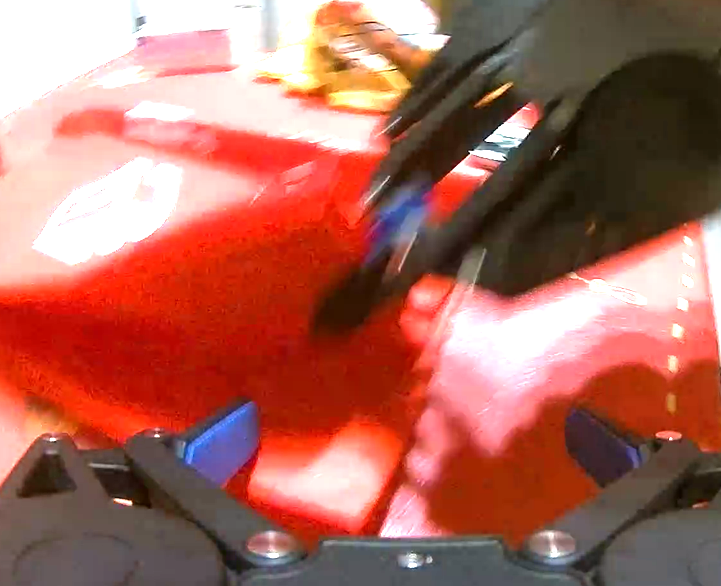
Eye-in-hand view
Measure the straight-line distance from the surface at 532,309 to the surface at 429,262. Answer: 0.126 metres
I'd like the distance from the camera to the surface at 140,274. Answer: 0.244 metres
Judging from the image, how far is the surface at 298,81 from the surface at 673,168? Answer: 0.429 metres
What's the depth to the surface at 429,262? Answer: 0.130 metres
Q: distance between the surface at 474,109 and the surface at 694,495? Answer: 0.128 metres
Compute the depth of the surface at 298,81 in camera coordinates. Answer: 0.454 metres
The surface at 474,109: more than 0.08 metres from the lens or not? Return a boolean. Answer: true
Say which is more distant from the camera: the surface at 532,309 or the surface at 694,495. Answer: the surface at 532,309
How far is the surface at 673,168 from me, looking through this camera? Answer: 0.092 metres
